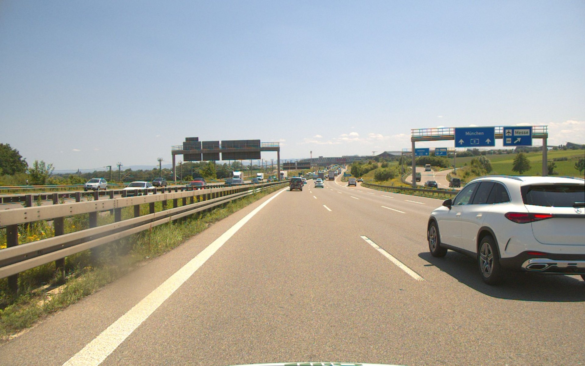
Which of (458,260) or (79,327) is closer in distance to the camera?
(79,327)

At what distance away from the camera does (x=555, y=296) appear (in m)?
6.87

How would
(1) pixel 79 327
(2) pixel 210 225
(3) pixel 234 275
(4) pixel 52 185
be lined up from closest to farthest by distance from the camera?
(1) pixel 79 327 → (3) pixel 234 275 → (2) pixel 210 225 → (4) pixel 52 185

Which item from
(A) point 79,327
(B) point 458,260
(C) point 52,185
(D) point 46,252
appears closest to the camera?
(A) point 79,327

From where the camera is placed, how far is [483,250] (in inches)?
313

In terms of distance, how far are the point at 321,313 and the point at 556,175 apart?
358 cm

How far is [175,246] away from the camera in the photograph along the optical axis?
11.5 metres

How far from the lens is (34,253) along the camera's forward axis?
610cm

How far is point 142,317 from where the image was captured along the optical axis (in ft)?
18.3

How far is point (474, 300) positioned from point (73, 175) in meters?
78.3

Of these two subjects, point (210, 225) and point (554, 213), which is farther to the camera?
point (210, 225)

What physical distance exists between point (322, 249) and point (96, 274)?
5333mm

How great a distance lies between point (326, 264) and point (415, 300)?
2.95 meters

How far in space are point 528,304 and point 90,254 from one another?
683 centimetres

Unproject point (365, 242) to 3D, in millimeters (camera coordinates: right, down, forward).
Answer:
(1805, 1555, 12954)

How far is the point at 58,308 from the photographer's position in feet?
18.9

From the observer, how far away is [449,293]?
277 inches

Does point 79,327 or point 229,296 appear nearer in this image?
point 79,327

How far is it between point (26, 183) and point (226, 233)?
51.1 m

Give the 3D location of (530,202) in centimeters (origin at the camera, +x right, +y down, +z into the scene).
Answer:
(322, 29, 680)

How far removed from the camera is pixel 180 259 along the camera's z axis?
9667 mm

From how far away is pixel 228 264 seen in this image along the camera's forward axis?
362 inches

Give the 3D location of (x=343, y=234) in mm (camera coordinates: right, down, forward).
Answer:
(1409, 1553, 14890)
